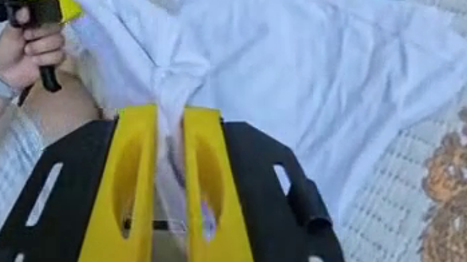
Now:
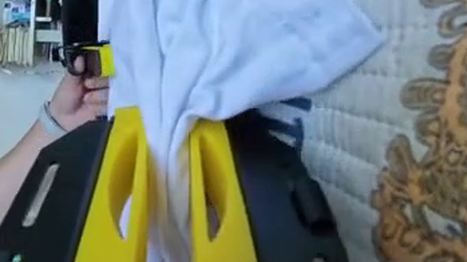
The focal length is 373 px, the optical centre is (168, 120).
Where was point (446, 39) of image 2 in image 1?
out of view
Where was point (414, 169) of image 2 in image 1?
[459, 147]
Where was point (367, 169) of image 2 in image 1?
[430, 144]
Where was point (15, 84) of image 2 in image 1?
out of view
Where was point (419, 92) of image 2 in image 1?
out of view
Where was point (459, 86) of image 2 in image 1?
out of view
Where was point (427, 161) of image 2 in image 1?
out of view
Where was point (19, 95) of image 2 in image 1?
out of view
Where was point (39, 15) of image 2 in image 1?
out of view
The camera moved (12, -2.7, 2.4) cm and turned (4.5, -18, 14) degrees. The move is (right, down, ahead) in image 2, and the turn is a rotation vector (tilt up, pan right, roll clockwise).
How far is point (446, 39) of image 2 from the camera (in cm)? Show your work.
In image 1: out of view, so can't triangulate
Depth ~ 6.2 cm
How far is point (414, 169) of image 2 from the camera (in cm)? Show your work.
In image 1: (459, 147)
Lens distortion: too large to triangulate
Depth ~ 7.1 cm
